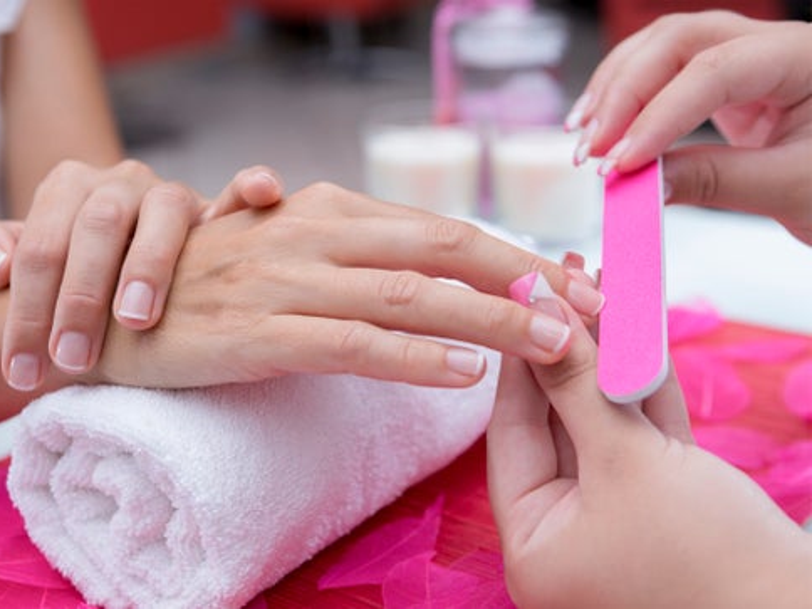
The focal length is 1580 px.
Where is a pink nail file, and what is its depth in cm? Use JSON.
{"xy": [633, 287], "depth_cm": 55.2}
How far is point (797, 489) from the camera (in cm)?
62.0
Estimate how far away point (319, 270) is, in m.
0.568
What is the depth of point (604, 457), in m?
0.514
